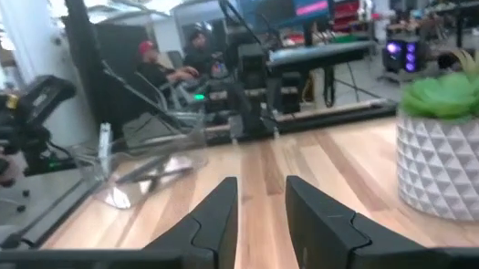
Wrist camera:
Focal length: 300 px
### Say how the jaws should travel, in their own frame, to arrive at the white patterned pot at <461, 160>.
24.0 centimeters right, then 8.4 centimeters down, then 19.9 centimeters forward

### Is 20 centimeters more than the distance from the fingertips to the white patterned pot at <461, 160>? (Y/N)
N

